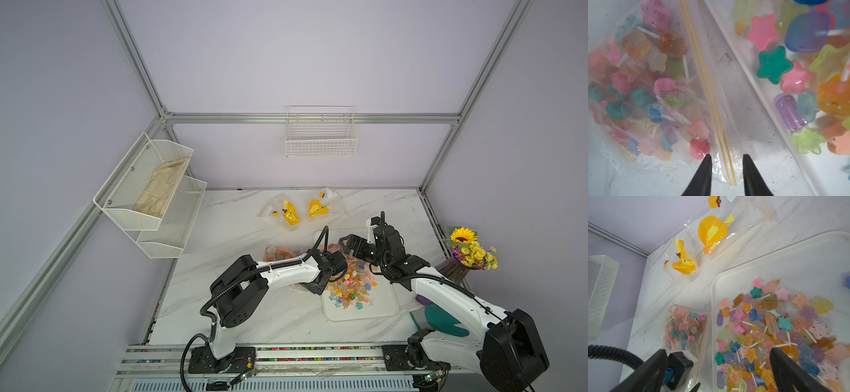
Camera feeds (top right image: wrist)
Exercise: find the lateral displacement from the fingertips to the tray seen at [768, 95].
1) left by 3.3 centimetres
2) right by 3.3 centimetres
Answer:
2)
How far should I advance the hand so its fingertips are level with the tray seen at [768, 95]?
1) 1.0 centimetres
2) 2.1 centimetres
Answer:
2)
